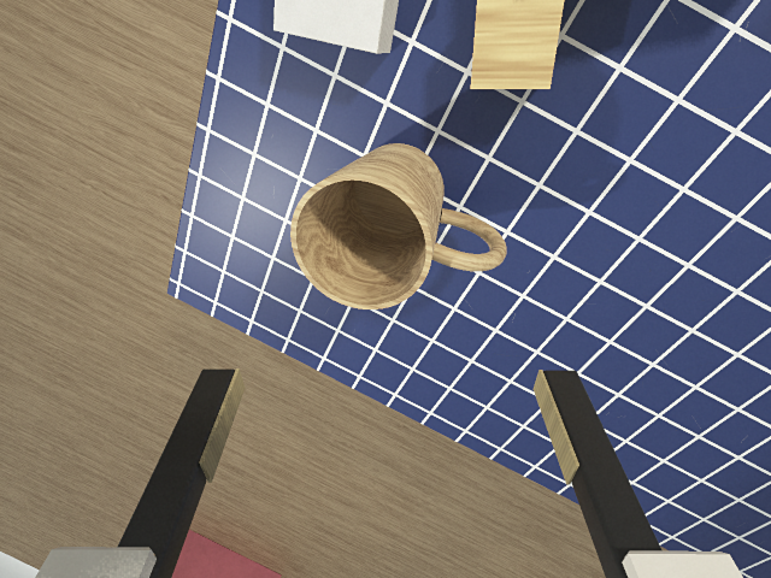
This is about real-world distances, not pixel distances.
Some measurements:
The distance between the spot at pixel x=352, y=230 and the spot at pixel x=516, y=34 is 15.2 centimetres.
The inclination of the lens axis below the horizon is 58 degrees.
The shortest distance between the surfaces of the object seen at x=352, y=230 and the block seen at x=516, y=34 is 5.1 centimetres.
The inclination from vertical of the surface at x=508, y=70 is 90 degrees.
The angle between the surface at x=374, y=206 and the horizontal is 0 degrees.
